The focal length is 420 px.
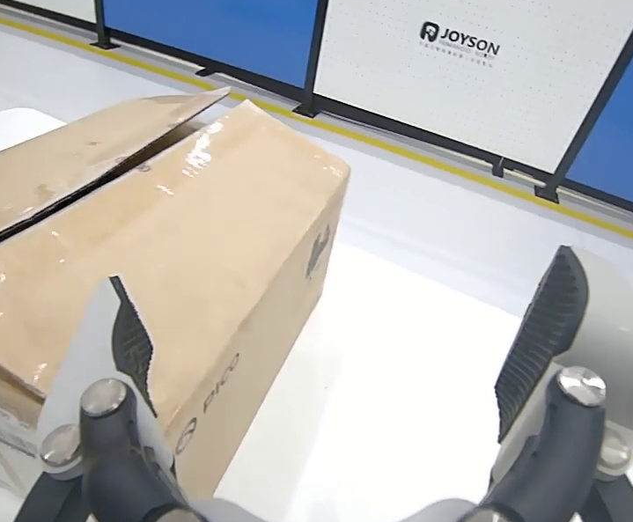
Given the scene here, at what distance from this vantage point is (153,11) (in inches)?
99.25

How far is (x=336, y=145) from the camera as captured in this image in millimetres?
2160

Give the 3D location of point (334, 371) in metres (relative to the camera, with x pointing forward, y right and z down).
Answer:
(0.424, 0.016, 0.113)

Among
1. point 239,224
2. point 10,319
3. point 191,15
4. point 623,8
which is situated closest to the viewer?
point 10,319

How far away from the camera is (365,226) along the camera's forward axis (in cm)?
167.5

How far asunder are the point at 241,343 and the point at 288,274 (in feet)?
0.230

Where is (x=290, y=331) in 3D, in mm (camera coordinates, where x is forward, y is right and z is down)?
(390, -25, 68)

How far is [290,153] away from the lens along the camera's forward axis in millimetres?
388

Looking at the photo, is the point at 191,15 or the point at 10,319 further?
the point at 191,15

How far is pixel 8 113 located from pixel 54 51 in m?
2.198

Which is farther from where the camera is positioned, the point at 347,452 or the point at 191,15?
the point at 191,15

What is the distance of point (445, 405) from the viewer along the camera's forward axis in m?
0.413

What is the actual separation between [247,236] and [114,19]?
3.042m

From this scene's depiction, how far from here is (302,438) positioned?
0.370 metres

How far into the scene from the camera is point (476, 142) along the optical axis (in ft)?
7.604

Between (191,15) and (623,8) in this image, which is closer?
(623,8)

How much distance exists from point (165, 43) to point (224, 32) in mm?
428

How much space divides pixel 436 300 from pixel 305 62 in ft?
7.352

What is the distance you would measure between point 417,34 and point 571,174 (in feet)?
3.768

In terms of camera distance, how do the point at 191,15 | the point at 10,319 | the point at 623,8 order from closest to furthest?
the point at 10,319
the point at 623,8
the point at 191,15

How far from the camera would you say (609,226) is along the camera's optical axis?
2046 millimetres

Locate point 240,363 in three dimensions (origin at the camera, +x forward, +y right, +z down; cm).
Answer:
(27.2, -4.8, 6.7)

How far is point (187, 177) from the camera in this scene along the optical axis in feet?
1.009
